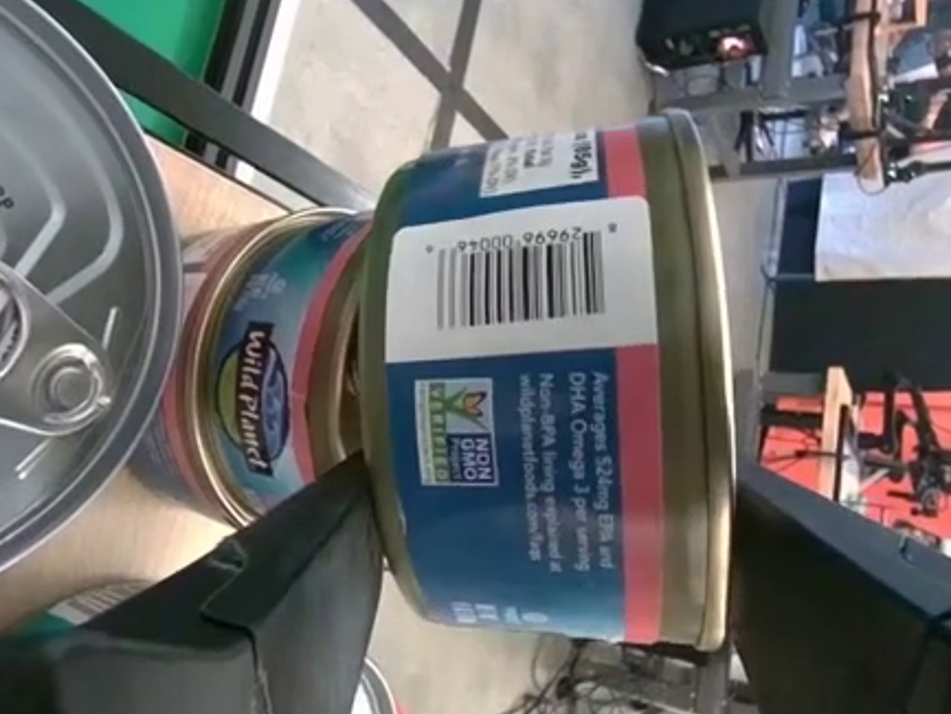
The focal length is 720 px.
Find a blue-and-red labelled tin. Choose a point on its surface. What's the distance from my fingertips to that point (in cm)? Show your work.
Where the fingertips would meet: pixel (558, 486), depth: about 10.9 cm
Blue-and-red labelled tin: pixel (545, 350), depth: about 8.7 cm
Ahead = object depth - fingertip depth = 8.7 - 10.9 = -2.2 cm
Right of the fingertips: about -0.4 cm
Down from the fingertips: about -2.0 cm
Distance = sqrt(ahead^2 + right^2 + down^2) = sqrt((-2.2)^2 + (-0.4)^2 + (-2.0)^2) = 3.0 cm
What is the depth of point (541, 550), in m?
0.092
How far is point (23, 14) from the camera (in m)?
0.096
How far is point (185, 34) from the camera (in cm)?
34.5
